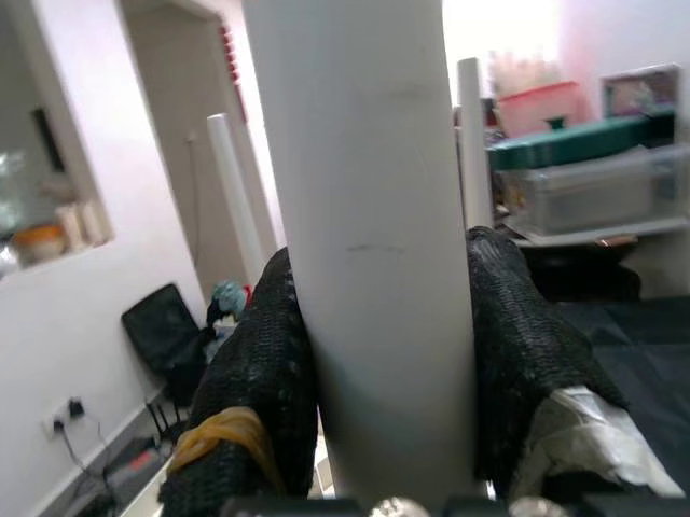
Estimate the true distance between the white leg at x=372, y=249 and point x=336, y=140. around 16 millimetres
How far into the scene is the white leg at x=372, y=249, counting from the camera? around 61 millimetres
How far is point x=325, y=415 located from point x=454, y=240? around 36 millimetres
Which of the two, point x=336, y=140 or point x=662, y=233, is further from the camera? point x=662, y=233
